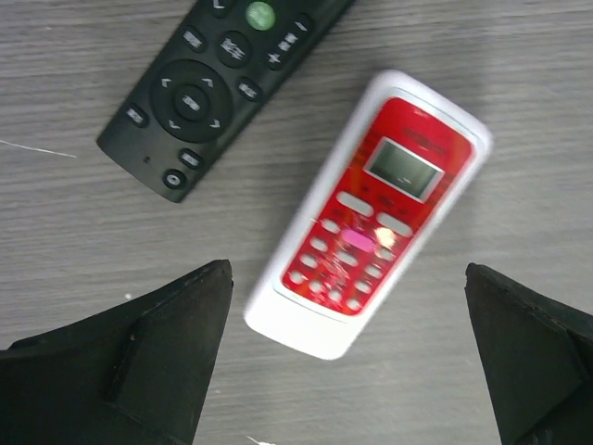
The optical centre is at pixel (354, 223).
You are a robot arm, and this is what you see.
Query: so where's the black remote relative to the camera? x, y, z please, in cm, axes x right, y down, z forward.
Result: [-4.0, -6.3, 13.9]
